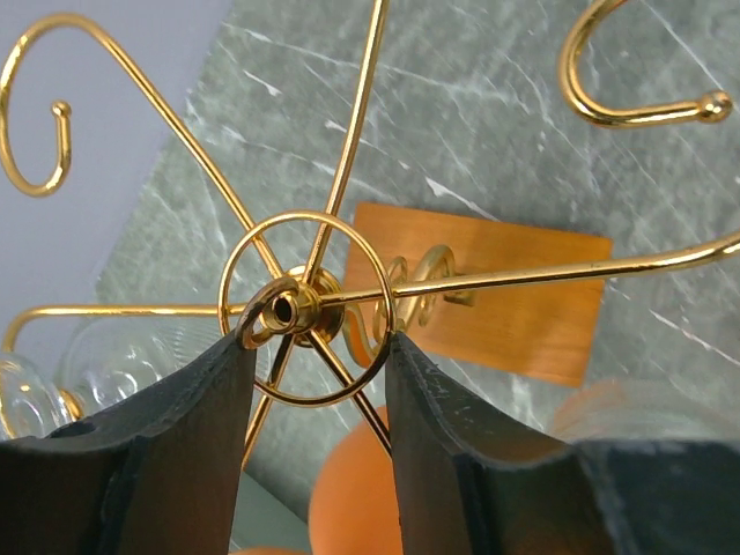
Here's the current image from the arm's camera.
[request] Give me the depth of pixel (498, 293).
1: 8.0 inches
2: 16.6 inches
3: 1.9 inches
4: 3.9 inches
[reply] 2
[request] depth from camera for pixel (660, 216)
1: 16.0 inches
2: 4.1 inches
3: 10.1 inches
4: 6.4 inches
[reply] 1
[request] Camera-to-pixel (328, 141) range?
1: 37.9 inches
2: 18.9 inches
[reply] 2
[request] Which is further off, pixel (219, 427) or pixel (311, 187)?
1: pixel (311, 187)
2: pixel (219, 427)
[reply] 1
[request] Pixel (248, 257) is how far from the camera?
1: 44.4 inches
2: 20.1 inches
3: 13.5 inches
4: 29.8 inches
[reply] 2
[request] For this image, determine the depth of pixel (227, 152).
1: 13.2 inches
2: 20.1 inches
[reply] 2
